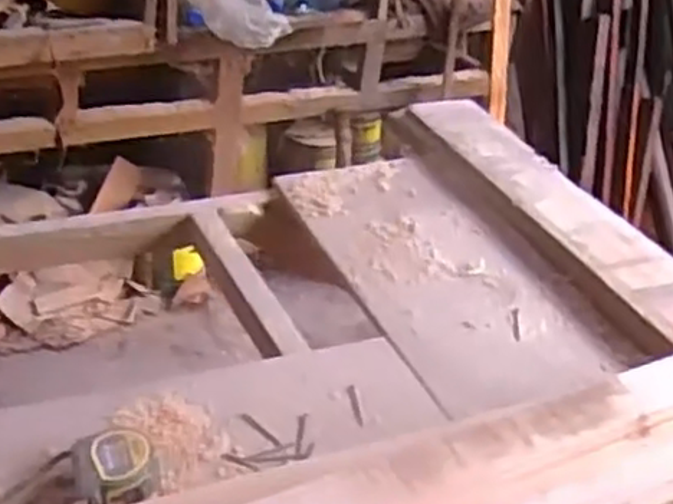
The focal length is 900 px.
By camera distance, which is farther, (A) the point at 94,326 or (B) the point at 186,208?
(A) the point at 94,326

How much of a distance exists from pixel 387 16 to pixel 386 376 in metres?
1.436

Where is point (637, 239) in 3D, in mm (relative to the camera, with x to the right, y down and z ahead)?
(362, -16, 1109)

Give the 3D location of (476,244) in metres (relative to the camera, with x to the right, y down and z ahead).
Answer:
(0.173, -0.009, 1.131)

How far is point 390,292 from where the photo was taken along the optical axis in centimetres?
104.4

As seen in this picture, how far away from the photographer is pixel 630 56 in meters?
2.691

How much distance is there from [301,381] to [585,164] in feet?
6.476

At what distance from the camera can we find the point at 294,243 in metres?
1.210

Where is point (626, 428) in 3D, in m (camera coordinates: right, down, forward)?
(0.222, 0.136, 0.705)

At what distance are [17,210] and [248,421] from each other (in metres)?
1.754

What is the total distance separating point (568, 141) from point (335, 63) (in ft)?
2.633

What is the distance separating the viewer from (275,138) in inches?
94.97

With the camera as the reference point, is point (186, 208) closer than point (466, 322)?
No

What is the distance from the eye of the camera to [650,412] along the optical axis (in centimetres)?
72.0

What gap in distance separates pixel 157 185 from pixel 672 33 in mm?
1584

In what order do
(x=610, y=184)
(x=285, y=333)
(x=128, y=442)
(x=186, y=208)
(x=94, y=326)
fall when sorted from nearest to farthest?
(x=128, y=442) < (x=285, y=333) < (x=186, y=208) < (x=94, y=326) < (x=610, y=184)

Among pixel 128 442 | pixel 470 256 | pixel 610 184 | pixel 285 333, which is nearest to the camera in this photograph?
pixel 128 442

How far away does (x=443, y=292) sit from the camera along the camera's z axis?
3.431 feet

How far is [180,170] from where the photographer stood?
2391 millimetres

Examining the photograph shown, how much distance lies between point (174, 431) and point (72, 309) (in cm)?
151.0

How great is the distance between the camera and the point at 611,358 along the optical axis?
0.959m

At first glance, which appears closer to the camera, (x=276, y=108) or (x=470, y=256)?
(x=470, y=256)

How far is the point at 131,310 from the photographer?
228.8 centimetres
